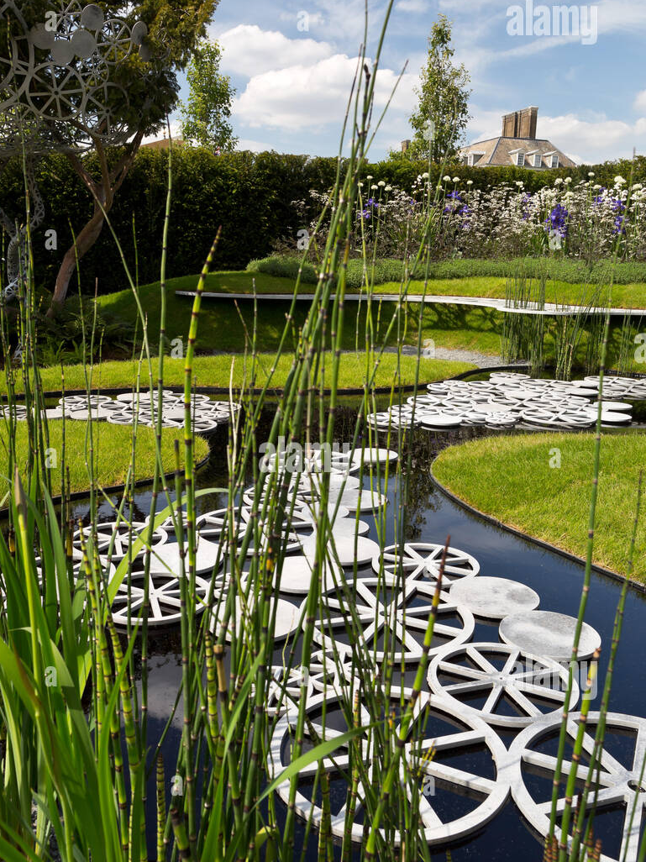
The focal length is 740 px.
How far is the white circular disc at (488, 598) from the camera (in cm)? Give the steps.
Endpoints: (449, 593), (539, 604)
True span ≈ 31.0 cm
Apparent span = √((539 − 449)² + (604 − 593)²) = 91 px
Depth = focal length × true span / apparent span = 740 × 31.0 / 91 = 252.1 cm
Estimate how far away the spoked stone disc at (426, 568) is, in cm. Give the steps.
Endpoints: (373, 562), (477, 575)
True span ≈ 39.4 cm
Apparent span = √((477 − 373)² + (575 − 562)²) = 105 px
Depth = focal length × true span / apparent span = 740 × 39.4 / 105 = 277.7 cm
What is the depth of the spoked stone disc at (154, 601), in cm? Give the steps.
Endpoints: (112, 601), (207, 596)
True span ≈ 32.2 cm
Apparent span = √((207 − 112)² + (601 − 596)²) = 95 px
Depth = focal length × true span / apparent span = 740 × 32.2 / 95 = 250.8 cm
